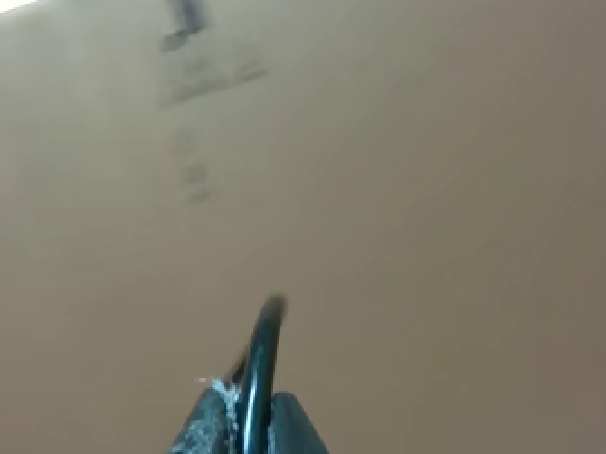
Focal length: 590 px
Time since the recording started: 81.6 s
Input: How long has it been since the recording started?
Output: 81.6 s
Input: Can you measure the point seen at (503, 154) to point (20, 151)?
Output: I get 44.2 cm.
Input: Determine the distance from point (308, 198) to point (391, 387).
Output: It's about 21.2 cm.
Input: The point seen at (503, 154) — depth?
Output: 55.5 cm, roughly.
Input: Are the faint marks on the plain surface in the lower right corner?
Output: No, they're at the upper left.
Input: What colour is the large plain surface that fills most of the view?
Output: Brownish tan
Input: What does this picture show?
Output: A blurry, plain brownish surface with faint dark marks at the upper left, and a dark, curved, shiny object poking up from the bottom edge.
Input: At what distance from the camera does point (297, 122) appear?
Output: Close to 53.3 cm.
